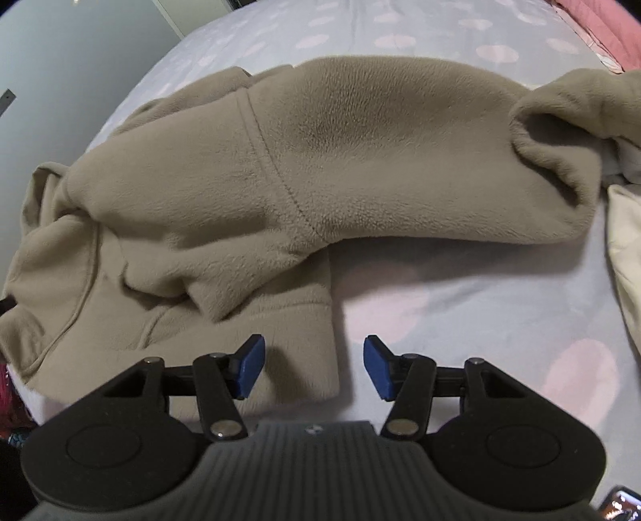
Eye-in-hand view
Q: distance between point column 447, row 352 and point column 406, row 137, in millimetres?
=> Approximately 144 mm
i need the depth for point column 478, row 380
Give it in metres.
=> Approximately 0.076 m
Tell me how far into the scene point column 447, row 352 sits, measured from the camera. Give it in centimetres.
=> Approximately 18.3 cm
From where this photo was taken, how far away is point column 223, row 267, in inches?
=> Approximately 7.2 in
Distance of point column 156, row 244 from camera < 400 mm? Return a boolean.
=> True
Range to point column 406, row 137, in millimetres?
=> Approximately 174 mm
